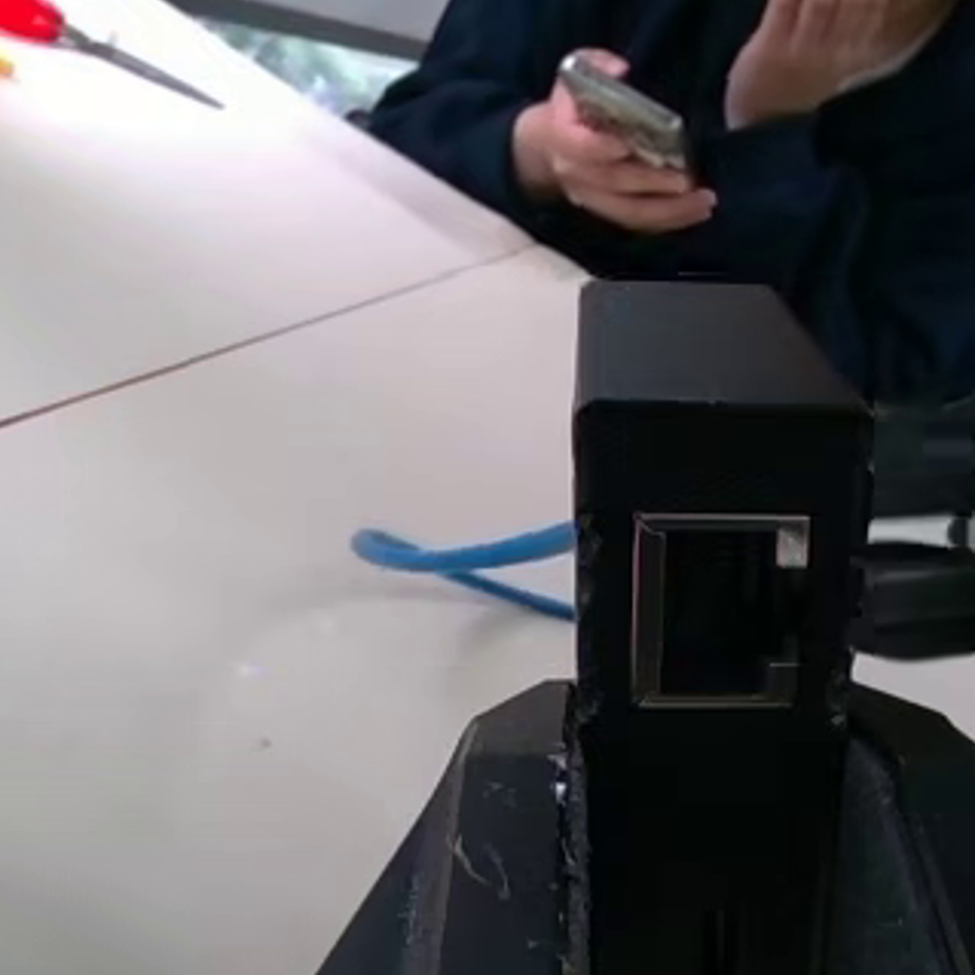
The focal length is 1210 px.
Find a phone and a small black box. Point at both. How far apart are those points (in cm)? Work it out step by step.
Phone: pixel (612, 105), depth ≈ 61.7 cm
Small black box: pixel (719, 432), depth ≈ 8.3 cm
Difference across the image ≈ 25.4 cm
Depth difference = 61.7 − 8.3 = 53.4 cm
Total distance = √(difference across the image² + depth difference²) = √(25.4² + 53.4²) = 59.1 cm
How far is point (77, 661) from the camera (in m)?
0.27
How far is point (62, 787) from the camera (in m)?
0.24
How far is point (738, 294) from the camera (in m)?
0.11
